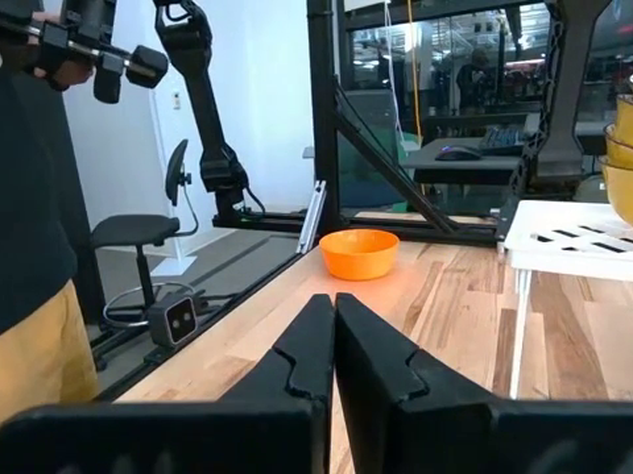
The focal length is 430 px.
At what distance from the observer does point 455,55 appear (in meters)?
3.27

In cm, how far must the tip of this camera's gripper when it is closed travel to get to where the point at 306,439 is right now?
7.5

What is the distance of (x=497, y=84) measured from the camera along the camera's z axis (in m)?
3.24

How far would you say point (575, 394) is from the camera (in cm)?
37.2

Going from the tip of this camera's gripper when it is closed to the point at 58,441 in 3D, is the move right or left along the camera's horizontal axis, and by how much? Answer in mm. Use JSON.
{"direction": "left", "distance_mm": 27}

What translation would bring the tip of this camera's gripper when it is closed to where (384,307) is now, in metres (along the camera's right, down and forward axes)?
(0.079, 0.069, 0.432)

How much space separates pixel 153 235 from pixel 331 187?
1325 mm

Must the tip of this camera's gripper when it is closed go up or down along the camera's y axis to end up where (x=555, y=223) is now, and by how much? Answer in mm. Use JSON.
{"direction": "up", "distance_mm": 30}

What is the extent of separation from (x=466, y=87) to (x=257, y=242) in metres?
2.00

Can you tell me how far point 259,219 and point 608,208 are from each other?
66.4cm

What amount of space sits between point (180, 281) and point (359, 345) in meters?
2.82

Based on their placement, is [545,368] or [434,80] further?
[434,80]

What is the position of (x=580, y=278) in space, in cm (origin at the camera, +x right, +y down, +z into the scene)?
(35.1, 5.5, 58.3)

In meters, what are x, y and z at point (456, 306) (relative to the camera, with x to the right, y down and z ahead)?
(0.172, 0.085, 0.534)

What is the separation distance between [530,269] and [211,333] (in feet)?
1.16

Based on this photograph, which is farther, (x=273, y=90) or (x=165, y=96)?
(x=273, y=90)

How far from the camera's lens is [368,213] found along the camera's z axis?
2.899ft

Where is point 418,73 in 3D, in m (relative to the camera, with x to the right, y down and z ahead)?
(0.795, -1.286, 3.388)

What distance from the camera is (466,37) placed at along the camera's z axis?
3.23 metres

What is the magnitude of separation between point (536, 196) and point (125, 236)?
170.8 cm

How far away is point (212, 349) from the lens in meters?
0.47

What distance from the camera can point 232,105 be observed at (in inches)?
124.98

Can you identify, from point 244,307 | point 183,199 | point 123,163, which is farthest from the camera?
point 123,163

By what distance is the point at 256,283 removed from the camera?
0.64 meters

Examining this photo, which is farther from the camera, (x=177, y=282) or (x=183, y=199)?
(x=177, y=282)

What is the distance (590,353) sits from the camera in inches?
16.73

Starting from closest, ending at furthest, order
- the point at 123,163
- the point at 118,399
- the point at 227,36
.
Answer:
the point at 118,399 → the point at 123,163 → the point at 227,36
